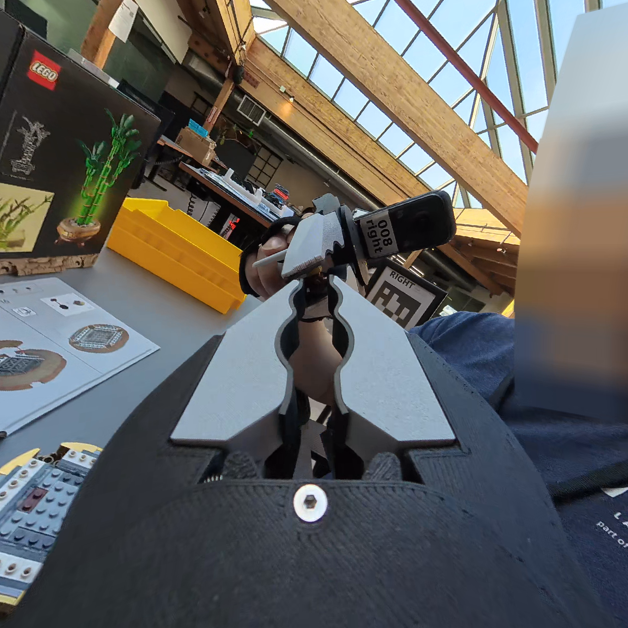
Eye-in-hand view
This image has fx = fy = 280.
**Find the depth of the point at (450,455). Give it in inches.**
Approximately 2.4 inches.

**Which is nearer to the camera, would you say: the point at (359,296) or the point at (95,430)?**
The point at (359,296).

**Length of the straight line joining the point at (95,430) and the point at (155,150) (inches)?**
Approximately 182.5 inches.

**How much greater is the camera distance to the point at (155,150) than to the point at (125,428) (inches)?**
Approximately 146.8 inches.

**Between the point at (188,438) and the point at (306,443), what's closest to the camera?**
The point at (188,438).

